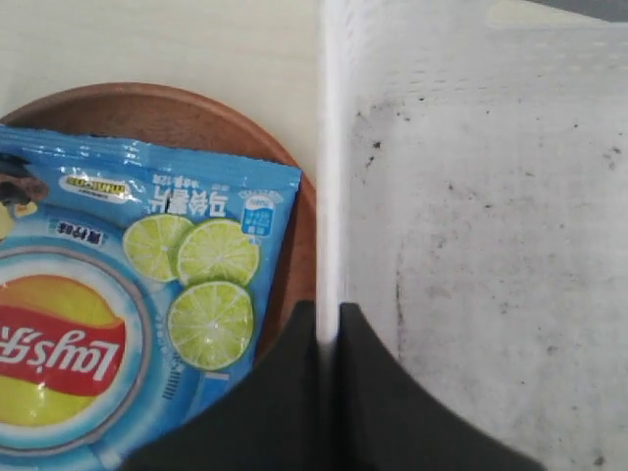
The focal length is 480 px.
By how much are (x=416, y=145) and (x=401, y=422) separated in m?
0.13

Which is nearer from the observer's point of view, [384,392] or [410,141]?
[384,392]

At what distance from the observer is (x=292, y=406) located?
7.1 cm

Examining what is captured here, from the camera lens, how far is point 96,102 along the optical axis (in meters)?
0.18

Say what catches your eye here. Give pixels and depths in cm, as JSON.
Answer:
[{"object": "chip bag", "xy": [148, 295], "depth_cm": 17.3}, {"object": "basket", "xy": [471, 246], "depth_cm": 17.9}]

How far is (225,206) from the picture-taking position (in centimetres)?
17.8

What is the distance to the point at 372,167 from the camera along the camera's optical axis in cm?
17.8

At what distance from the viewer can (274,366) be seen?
0.08m

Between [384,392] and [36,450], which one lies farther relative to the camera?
[36,450]

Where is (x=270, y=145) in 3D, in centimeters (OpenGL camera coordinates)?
(-1.6, 2.7, -18.5)

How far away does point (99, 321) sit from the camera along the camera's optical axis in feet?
0.56

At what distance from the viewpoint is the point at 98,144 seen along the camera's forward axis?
0.18 meters

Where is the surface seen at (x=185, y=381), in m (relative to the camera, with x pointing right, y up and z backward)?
(-0.044, -0.058, -0.170)

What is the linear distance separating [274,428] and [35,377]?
0.14m

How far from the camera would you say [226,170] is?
0.590 feet

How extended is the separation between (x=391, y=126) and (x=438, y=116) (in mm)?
18

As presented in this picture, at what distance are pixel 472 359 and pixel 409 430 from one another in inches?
4.81
